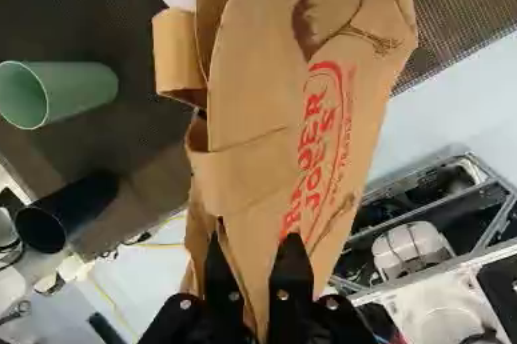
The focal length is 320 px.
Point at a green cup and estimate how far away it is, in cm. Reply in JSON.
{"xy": [52, 96], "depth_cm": 42.2}
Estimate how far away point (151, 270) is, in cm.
162.1
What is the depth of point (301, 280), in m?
0.139
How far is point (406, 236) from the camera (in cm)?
79.3
